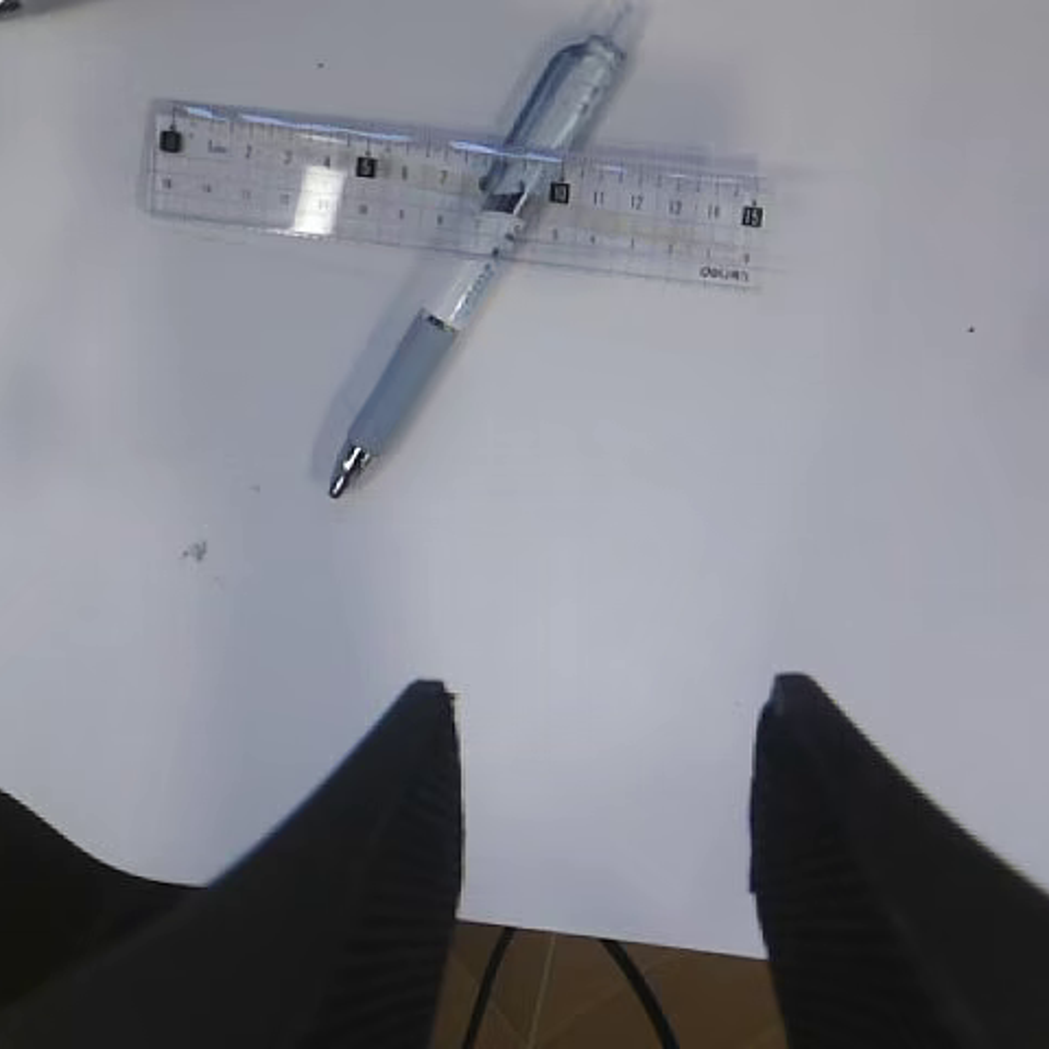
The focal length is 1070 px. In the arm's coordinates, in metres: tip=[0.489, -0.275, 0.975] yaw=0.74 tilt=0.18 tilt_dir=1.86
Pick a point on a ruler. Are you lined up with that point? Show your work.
Ruler: at (654, 219)
Going straight down, the gripper lands at: (538, 406)
Gap right in the image ≈ 0.031 m
Gap up in the image ≈ 0.050 m
Image right, in the arm's axes = (cos(yaw), sin(yaw)) = (cos(0.74), sin(0.74)) = (0.738, 0.674)
Image up, in the arm's axes = (-sin(yaw), cos(yaw)) = (-0.674, 0.738)
Move = gap right × image right + gap up × image up = 0.031 × (0.738, 0.674) + 0.050 × (-0.674, 0.738) = (-0.011, 0.058) m
Goal = tip + move = (0.489, -0.275) + (-0.011, 0.058) = (0.478, -0.217) m
Length of the move = √((-0.011)² + 0.058²) = 0.059 m
Lined up (within 0.02 m)? 0.059 ≥ 0.02, so no
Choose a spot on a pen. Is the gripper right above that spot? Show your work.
Pen: at (475, 267)
Going straight down, the gripper lands at: (538, 406)
Gap right in the image ≈ -0.017 m
Gap up in the image ≈ 0.038 m
Image right, in the arm's axes = (cos(yaw), sin(yaw)) = (cos(0.74), sin(0.74)) = (0.738, 0.674)
Image up, in the arm's axes = (-sin(yaw), cos(yaw)) = (-0.674, 0.738)
Move = gap right × image right + gap up × image up = -0.017 × (0.738, 0.674) + 0.038 × (-0.674, 0.738) = (-0.038, 0.017) m
Goal = tip + move = (0.489, -0.275) + (-0.038, 0.017) = (0.451, -0.258) m
Length of the move = √((-0.038)² + 0.017²) = 0.042 m
Lined up (within 0.02 m)? 0.042 ≥ 0.02, so no
